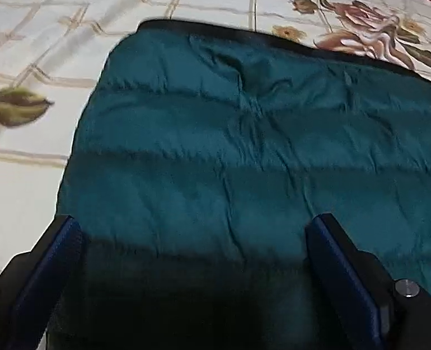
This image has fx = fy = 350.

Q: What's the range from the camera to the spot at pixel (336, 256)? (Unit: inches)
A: That's 3.8in.
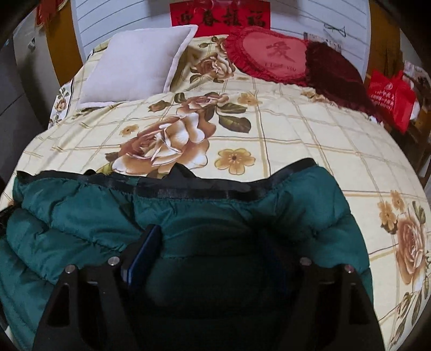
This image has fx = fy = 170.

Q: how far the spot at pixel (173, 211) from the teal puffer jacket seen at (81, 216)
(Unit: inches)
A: It comes to 3.9in.
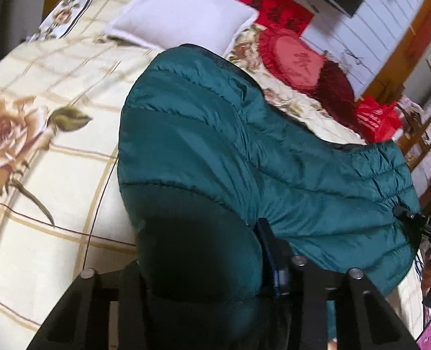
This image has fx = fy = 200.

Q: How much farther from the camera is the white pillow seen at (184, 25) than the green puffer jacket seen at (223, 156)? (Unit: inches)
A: I'd say 12.9in.
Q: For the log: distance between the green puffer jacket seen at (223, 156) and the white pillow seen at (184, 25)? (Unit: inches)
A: Looks like 21.5in.
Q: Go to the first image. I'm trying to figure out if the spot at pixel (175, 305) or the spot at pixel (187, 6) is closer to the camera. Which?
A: The spot at pixel (175, 305) is nearer.
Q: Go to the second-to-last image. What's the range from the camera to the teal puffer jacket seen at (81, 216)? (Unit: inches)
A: 5.0in, roughly.
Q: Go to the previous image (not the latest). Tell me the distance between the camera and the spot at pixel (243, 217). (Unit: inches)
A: Somewhere near 5.0in.
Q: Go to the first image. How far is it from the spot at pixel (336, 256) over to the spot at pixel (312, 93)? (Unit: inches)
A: 3.9in
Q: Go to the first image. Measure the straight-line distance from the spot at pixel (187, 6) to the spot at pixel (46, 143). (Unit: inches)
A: Looks like 11.0in.
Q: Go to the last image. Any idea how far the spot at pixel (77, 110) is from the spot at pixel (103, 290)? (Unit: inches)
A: Close to 10.0in.
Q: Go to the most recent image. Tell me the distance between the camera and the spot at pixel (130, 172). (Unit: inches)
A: Depth: 4.1in.
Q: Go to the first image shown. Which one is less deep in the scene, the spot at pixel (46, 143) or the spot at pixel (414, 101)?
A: That's the spot at pixel (414, 101).
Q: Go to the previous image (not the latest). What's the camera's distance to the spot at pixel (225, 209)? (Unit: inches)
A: Somewhere near 5.1in.
